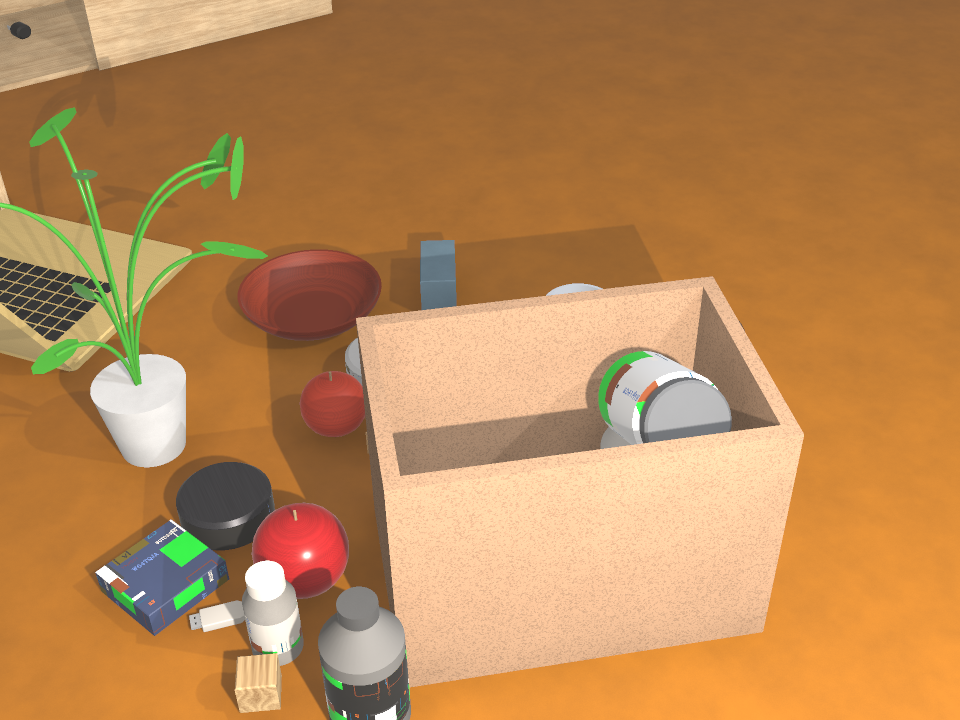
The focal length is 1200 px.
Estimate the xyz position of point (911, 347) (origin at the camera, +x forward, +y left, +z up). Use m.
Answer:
(1.282, -0.460, 0.013)

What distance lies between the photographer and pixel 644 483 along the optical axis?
2.807 ft

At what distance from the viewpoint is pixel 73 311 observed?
52.45 inches

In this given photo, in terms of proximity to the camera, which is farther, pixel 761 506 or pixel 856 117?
pixel 856 117

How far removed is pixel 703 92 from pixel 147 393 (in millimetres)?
994

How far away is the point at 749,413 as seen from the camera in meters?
0.92

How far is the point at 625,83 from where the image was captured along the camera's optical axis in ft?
5.84

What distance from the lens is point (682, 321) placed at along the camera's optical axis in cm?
101.5

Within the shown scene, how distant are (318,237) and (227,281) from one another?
13.3cm

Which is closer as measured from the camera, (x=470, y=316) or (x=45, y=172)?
(x=470, y=316)

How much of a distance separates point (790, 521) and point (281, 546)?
0.46 m

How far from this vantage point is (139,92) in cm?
178.1

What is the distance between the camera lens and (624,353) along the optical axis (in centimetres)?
102.6

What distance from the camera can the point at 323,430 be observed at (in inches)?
45.53

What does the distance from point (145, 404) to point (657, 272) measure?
60.8 cm

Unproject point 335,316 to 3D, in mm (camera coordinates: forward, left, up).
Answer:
(1333, 160, 48)

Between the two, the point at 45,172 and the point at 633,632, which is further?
the point at 45,172
